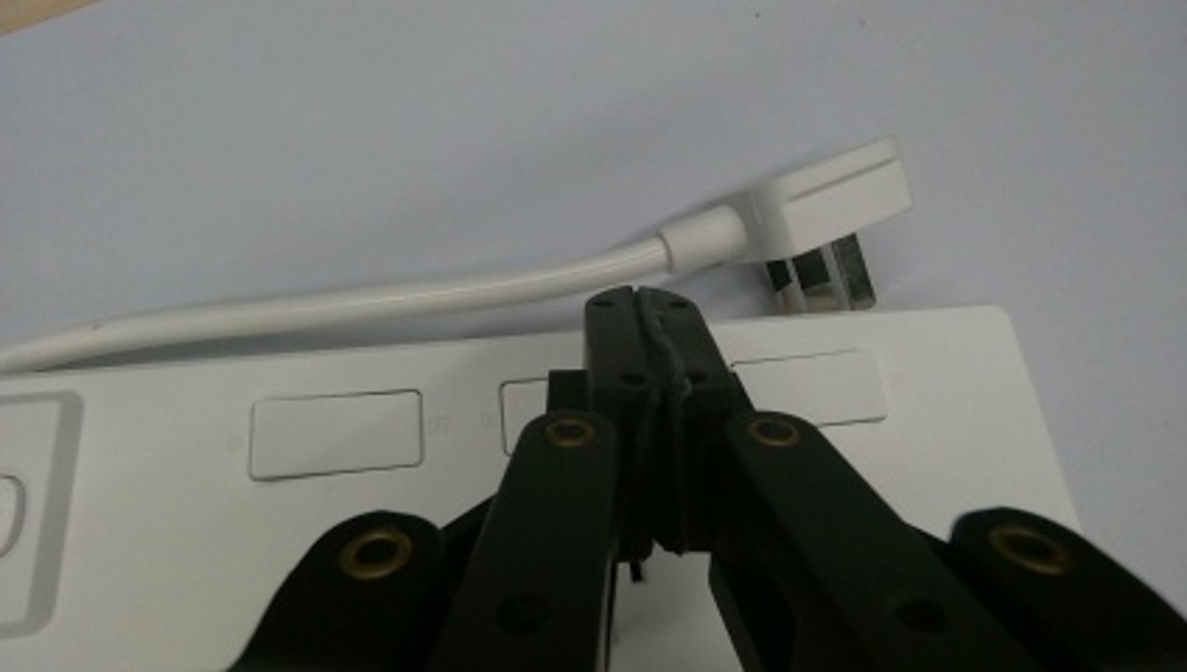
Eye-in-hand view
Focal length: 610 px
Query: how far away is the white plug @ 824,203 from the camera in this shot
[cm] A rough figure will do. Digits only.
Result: 12
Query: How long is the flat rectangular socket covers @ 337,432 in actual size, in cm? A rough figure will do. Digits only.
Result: 3
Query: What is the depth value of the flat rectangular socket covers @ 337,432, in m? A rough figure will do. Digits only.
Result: 0.11
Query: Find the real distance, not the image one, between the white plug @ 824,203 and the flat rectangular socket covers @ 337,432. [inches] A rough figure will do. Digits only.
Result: 4
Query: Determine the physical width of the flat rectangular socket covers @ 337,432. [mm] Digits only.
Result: 13
